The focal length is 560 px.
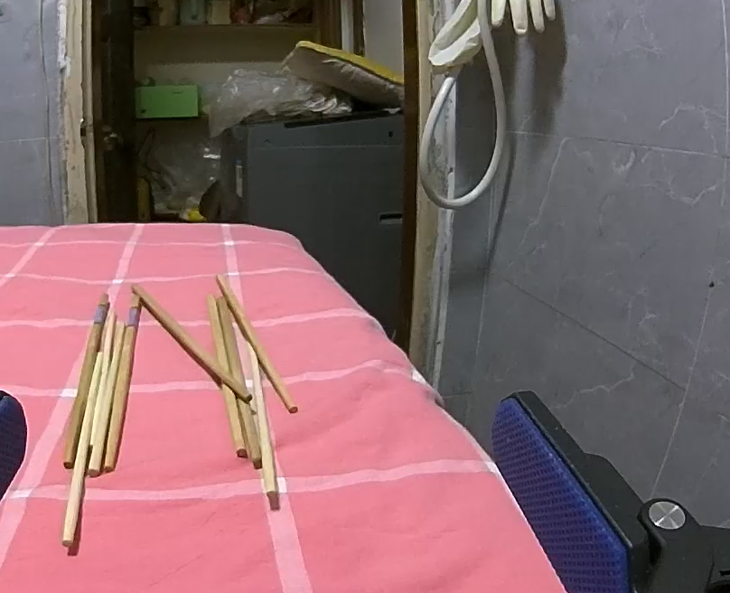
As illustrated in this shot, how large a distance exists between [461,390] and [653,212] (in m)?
0.67

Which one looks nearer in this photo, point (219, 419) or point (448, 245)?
point (219, 419)

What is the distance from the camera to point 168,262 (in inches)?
20.32

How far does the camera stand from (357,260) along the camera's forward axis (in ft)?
4.93

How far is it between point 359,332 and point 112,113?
4.807 ft

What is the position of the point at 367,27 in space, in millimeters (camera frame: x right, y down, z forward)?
(39, -996, 1915)

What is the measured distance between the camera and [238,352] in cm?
34.8

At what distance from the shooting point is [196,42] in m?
2.02

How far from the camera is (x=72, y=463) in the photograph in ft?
0.71

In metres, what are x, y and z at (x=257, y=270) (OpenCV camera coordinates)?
(-0.099, -0.024, 0.510)

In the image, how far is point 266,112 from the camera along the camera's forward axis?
1421 mm

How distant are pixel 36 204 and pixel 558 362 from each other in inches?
39.10

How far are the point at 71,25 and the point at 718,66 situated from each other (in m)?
1.04

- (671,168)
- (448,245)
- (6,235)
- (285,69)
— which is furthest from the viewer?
(285,69)

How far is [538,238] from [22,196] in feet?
3.15

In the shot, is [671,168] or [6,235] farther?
[671,168]

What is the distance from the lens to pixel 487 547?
0.19 metres

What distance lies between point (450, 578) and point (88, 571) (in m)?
0.12

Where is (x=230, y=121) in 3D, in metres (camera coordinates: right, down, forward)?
(-0.364, -0.484, 1.454)

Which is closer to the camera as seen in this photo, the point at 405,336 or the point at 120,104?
the point at 405,336

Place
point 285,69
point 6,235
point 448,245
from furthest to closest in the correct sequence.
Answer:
1. point 285,69
2. point 448,245
3. point 6,235

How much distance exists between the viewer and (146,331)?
1.217 feet

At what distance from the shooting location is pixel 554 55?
0.85 meters
